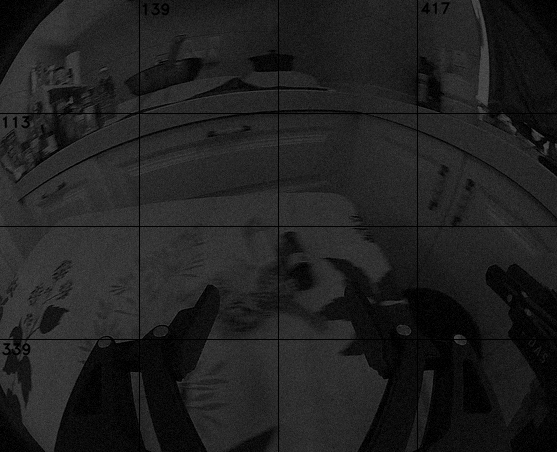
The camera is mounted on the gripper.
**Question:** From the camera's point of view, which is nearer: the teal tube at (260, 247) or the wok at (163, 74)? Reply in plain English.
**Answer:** the teal tube

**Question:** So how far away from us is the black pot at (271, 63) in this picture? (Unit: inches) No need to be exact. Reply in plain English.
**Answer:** About 25in from the camera.

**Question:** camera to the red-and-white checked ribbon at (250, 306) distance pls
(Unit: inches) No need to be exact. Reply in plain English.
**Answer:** Close to 6in.

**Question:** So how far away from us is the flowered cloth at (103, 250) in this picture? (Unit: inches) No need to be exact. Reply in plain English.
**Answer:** 10in.

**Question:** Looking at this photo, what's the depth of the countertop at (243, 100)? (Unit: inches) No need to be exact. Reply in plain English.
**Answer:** Roughly 18in from the viewpoint.

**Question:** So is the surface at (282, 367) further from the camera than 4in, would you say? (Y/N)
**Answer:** Y

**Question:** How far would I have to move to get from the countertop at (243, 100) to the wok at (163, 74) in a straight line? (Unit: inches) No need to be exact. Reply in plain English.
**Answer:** roughly 13in

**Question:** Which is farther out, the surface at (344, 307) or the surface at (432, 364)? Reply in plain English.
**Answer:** The surface at (344, 307), I'd say.

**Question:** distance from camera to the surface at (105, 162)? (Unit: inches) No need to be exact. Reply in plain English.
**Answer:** 16in, roughly.

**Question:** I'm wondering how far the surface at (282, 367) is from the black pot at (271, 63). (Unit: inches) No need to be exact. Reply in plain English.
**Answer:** It's about 35in.

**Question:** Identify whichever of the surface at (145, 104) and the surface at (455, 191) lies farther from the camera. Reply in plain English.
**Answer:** That's the surface at (145, 104).

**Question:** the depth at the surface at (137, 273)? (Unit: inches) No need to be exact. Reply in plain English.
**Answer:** Looks like 9in.

